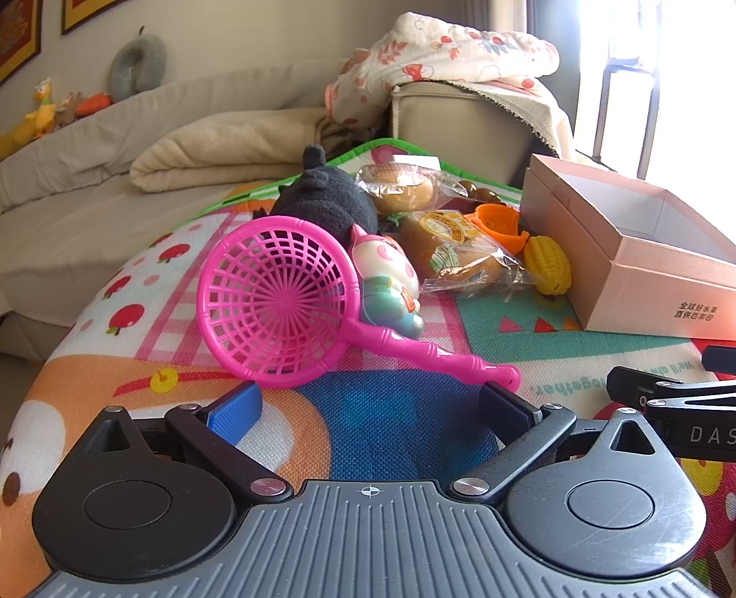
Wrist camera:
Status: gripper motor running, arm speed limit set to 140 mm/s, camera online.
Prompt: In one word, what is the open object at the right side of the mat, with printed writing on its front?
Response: Box

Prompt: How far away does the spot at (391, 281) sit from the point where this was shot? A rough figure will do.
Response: 17 cm

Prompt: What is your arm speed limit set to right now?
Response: 140 mm/s

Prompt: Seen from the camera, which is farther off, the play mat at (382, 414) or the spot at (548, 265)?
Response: The spot at (548, 265)

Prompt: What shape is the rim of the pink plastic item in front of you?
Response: Round, like a circle.

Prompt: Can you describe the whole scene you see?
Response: I see a colourful cartoon-patterned mat holding toys, wrapped bread and an open cardboard box, with my gripper in the foreground. Behind it is a beige sofa with a folded blanket and some soft toys along its back. Bright light comes in from a window on the right.

